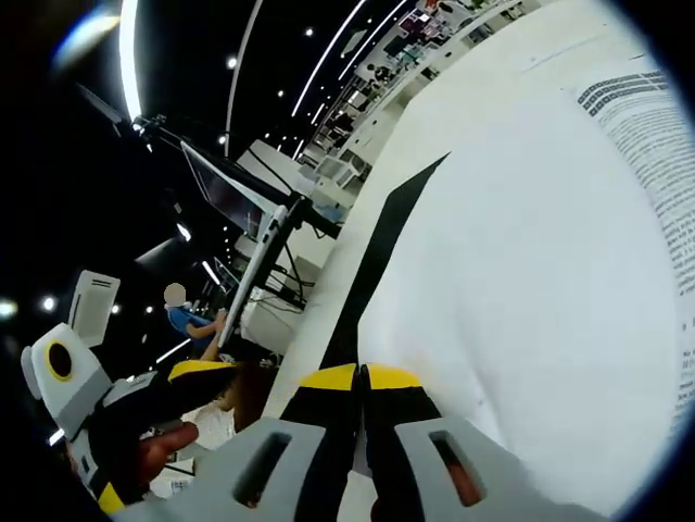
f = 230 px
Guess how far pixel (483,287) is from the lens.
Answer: 116 mm
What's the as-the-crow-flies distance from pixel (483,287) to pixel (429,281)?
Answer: 52 mm
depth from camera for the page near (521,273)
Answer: 96 mm
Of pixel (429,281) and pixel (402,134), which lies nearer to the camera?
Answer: pixel (429,281)
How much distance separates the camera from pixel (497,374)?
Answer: 80 mm
